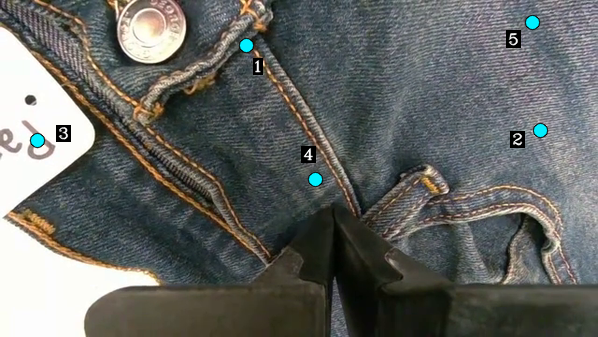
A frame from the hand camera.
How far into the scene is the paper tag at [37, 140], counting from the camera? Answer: Around 7.7 centimeters.
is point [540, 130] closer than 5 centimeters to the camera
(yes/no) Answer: No.
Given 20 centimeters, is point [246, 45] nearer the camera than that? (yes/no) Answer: Yes.
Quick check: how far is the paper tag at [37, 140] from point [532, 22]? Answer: Estimated: 14.8 centimeters.
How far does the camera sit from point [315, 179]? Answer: Roughly 10.1 centimeters from the viewpoint.
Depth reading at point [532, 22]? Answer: Approximately 9.5 centimeters.
